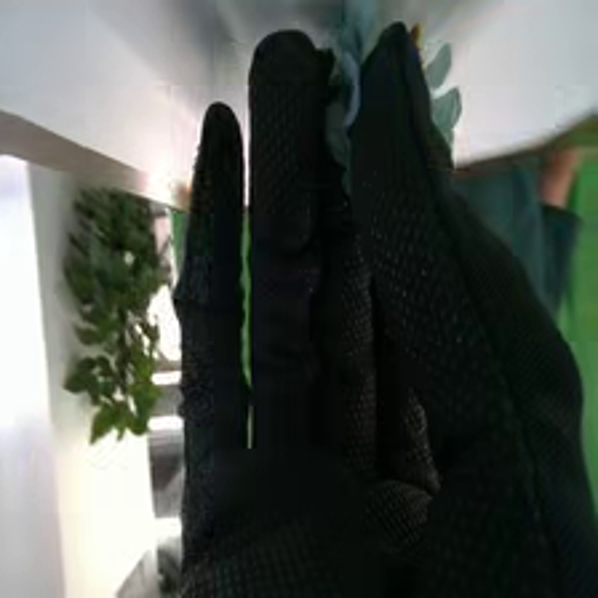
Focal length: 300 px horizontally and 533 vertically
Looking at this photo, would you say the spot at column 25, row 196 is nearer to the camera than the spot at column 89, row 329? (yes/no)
yes
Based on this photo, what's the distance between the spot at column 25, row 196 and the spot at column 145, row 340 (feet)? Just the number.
3.2
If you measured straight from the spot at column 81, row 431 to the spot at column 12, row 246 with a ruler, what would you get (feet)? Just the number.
2.7
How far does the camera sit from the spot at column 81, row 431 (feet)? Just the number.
7.3
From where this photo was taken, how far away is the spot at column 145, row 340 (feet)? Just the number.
8.4
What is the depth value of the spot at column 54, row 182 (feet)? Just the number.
7.2
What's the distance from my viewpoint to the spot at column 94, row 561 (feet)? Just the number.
7.4
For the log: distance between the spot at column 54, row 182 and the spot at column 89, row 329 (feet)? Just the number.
2.1
